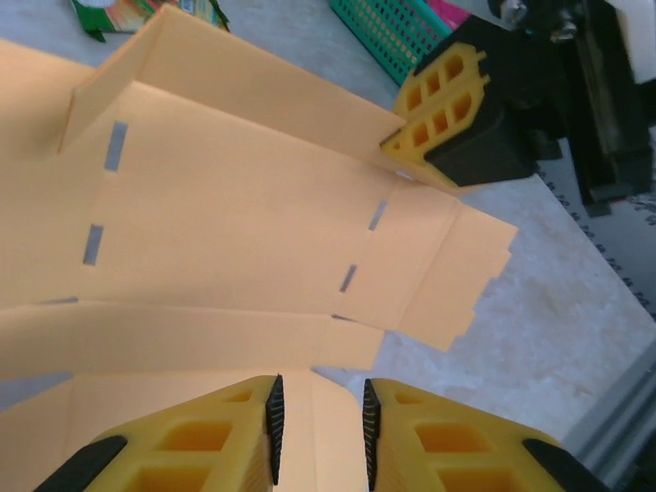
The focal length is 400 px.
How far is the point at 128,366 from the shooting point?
0.212 metres

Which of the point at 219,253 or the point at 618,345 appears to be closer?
the point at 219,253

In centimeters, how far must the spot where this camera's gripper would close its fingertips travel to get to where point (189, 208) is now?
12.5

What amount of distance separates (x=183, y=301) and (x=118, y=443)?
153 millimetres

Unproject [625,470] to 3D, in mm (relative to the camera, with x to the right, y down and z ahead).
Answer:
(260, 189, 341)

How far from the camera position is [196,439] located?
7.2cm

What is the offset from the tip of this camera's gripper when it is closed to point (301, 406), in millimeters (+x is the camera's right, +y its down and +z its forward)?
(-13, 66, 164)

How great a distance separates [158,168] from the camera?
173mm

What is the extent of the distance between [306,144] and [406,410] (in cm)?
15.1

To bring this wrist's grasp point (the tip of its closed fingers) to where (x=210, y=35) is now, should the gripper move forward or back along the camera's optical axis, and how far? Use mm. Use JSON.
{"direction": "forward", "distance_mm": 42}

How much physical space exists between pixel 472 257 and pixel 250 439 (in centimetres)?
21.7

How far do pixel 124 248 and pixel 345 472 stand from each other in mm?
188

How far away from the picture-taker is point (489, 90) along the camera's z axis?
0.490 ft

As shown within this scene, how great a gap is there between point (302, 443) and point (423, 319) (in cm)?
11.1

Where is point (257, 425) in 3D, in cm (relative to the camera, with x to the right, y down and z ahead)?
(-1.1, 2.9, 6.7)

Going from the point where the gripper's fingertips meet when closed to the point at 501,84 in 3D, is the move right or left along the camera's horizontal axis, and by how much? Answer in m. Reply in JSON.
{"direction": "right", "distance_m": 0.065}

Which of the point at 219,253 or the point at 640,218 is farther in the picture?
the point at 640,218

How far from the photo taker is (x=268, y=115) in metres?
0.177

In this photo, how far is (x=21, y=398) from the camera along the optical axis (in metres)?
0.212

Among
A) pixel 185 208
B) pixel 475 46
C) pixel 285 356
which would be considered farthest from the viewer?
pixel 285 356

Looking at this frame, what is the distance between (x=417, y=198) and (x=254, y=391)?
18.1 centimetres

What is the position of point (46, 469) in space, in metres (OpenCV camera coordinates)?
(-0.129, 0.103, 0.187)

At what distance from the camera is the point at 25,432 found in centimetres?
18.8

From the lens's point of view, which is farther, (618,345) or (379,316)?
(618,345)

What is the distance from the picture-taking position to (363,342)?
0.914 ft

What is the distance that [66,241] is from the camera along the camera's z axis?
0.168 m

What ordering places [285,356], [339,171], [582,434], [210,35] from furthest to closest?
[582,434]
[285,356]
[339,171]
[210,35]
